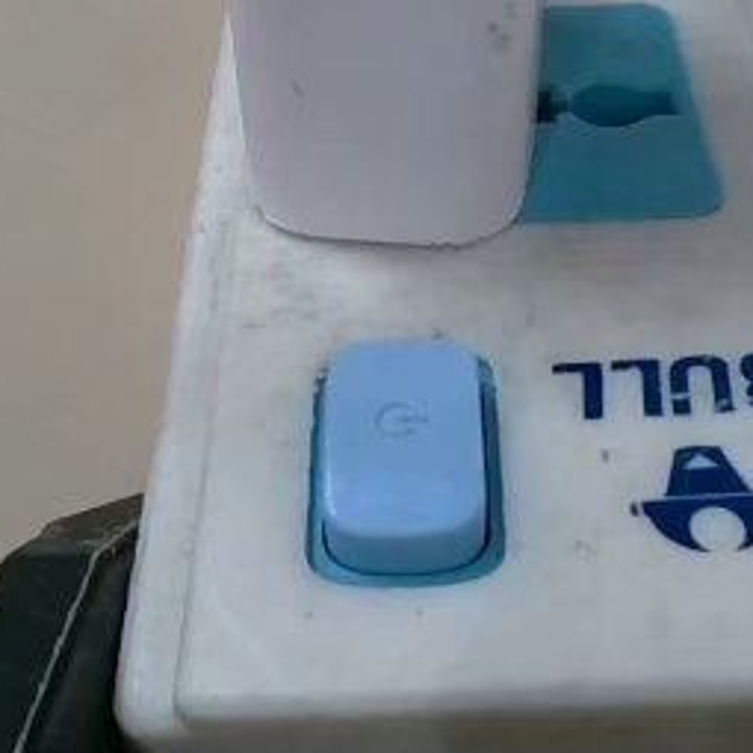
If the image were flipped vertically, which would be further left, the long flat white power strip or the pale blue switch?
The pale blue switch.
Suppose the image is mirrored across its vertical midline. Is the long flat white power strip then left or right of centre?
Left.
